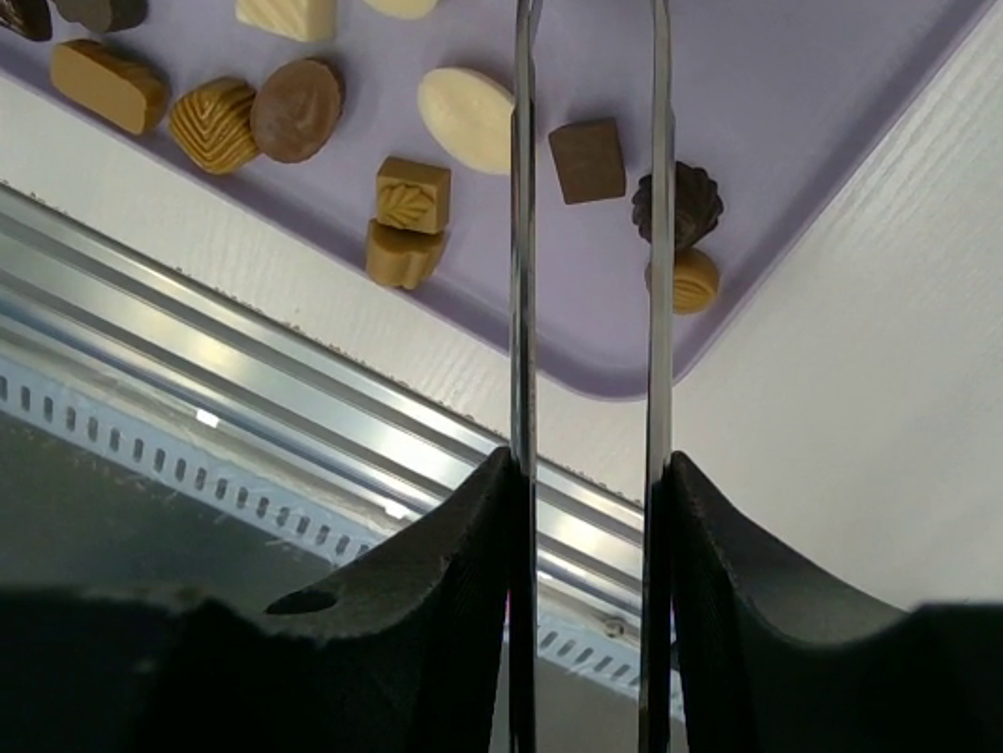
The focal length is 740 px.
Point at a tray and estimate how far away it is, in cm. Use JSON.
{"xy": [812, 25], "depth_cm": 21.1}
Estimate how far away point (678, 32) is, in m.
0.217
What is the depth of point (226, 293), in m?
0.301
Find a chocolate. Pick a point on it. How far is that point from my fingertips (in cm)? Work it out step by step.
Where the fingertips would meet: pixel (590, 460), depth ≈ 14.9 cm
Chocolate: pixel (297, 107), depth ≈ 23.0 cm
Forward = object depth − fingertip depth = 23.0 − 14.9 = 8.1 cm
Right of the fingertips ≈ -9.4 cm
Down from the fingertips ≈ -10.1 cm
Straight-line distance = √(forward² + right² + down²) = √(8.1² + (-9.4)² + (-10.1)²) = 16.0 cm
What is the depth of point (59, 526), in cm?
40.3
